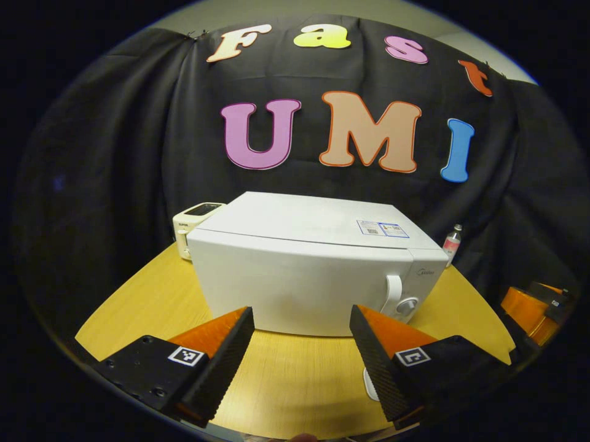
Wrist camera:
Question: How much extra distance from the camera does the wooden table seen at (154, 301) have compared with the round knob seen at (407, 306)? Round it. Say it as you would aloud.
Answer: four inches

Question: From where this photo was taken, how far away is the small bottle seen at (452, 242)? Round it. Say it as you would aloud.
Answer: twenty-one inches

Question: Which would the camera see as farther away: the white microwave seen at (308, 271) or the surface at (300, 113)?
Answer: the surface at (300, 113)

Question: Find the distance between the round knob seen at (407, 306) and the surface at (342, 318). Round it. Say it as you would aloud.
Answer: five inches

Question: Estimate the true distance between the wooden table seen at (154, 301) and the small bottle seen at (452, 242). Round it. Say it as you would aloud.
Answer: thirty-seven inches

Question: Depth of the surface at (342, 318) from the viewer? Round it. Say it as you would aloud.
Answer: twelve inches

